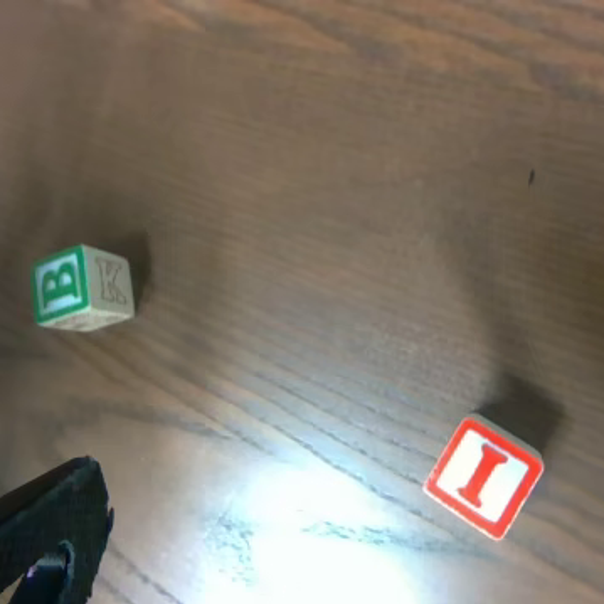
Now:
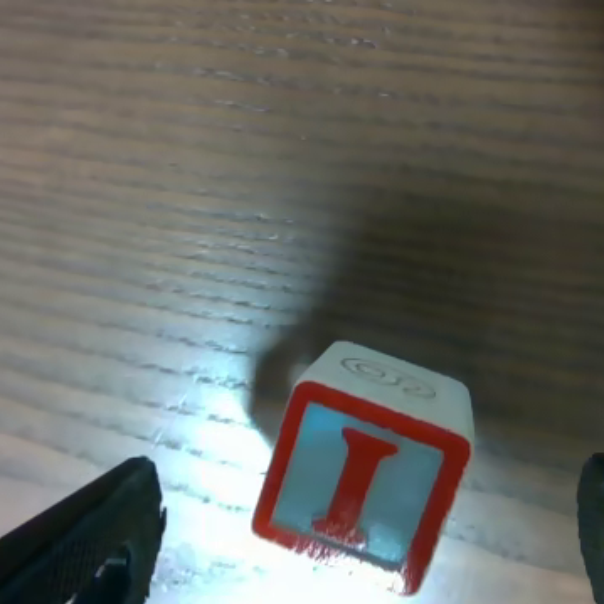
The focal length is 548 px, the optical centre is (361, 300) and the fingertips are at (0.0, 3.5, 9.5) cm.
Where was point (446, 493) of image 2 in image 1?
[525, 489]
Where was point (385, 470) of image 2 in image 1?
[498, 470]
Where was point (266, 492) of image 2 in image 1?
[436, 469]
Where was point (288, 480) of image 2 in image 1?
[449, 465]
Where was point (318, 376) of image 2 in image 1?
[473, 419]
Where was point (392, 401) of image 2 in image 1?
[509, 437]
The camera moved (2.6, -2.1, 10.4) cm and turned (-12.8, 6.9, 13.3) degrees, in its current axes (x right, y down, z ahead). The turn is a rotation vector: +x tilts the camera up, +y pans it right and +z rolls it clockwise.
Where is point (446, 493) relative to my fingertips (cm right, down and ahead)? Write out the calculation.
In image 1: (525, 489)
Lens distortion: small
With the camera's turn undone = (525, 489) rotated by (12.8, -6.9, -13.3) degrees = (473, 325)
Disparity in y = 325 - 493 = -168 px
Pixels from centre = 325 - 300 = 25 px
Depth = (focal length · move down - pixels from centre · move ahead) / disparity = (548 · (-2.1) - 25 · 10.4) / (-168) = (-1150.8 - 260) / (-168) = -1410.8 / (-168) = 8.4 cm
Right of the camera = (x - centre x) · depth / focal length = (446 - 361) · 8.4 / 548 = 1.3 cm
Down from the camera = (y - centre y) · depth / focal length = (493 - 300) · 8.4 / 548 = 3.0 cm
Offset = (right, down, depth) - fingertips = (1.3, 3.0, 8.4) - (0.0, 3.5, 9.5) = (1.3, -0.5, -1.1) cm
Between the fingers? yes
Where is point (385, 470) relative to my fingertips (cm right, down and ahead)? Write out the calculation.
In image 1: (498, 470)
Lens distortion: small
With the camera's turn undone = (498, 470) rotated by (12.8, -6.9, -13.3) degrees = (446, 315)
Disparity in y = 315 - 470 = -155 px
Pixels from centre = 315 - 300 = 15 px
Depth = (focal length · move down - pixels from centre · move ahead) / disparity = (548 · (-2.1) - 15 · 10.4) / (-155) = (-1150.8 - 156) / (-155) = -1306.8 / (-155) = 8.4 cm
Right of the camera = (x - centre x) · depth / focal length = (385 - 361) · 8.4 / 548 = 0.4 cm
Down from the camera = (y - centre y) · depth / focal length = (470 - 300) · 8.4 / 548 = 2.6 cm
Offset = (right, down, depth) - fingertips = (0.4, 2.6, 8.4) - (0.0, 3.5, 9.5) = (0.4, -0.9, -1.1) cm
Between the fingers? maybe
